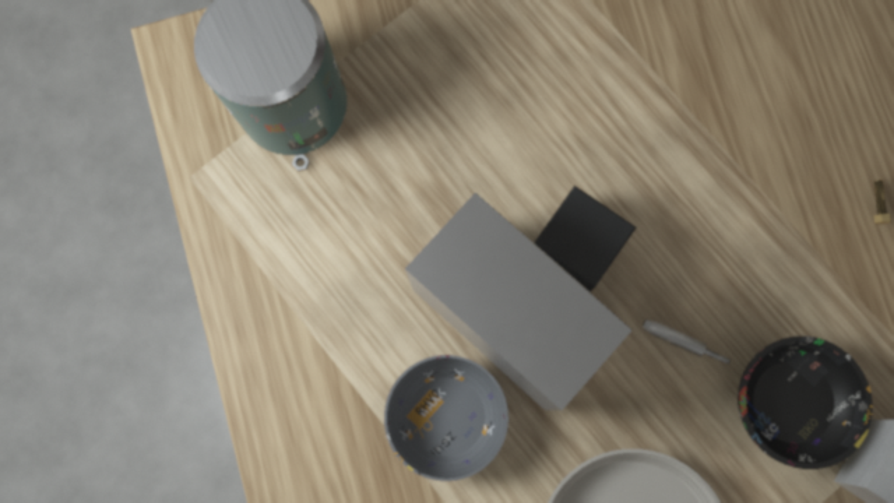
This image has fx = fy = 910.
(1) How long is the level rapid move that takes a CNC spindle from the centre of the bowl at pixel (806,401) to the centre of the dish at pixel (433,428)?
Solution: approx. 21.9cm
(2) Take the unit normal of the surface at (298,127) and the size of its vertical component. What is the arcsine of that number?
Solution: approx. 0°
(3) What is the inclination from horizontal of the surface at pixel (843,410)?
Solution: approx. 44°
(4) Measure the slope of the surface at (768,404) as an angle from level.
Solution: approx. 0°
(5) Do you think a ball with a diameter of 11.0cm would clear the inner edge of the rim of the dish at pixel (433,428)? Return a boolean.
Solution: false
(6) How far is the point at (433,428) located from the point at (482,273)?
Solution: approx. 13.1cm
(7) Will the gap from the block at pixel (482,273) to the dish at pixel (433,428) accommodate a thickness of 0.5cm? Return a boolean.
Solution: true
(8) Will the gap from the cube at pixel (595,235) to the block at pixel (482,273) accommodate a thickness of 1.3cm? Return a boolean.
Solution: false
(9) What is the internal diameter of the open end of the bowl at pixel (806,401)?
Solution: approx. 7.3cm
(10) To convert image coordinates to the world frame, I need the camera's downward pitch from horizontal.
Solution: approx. 80°
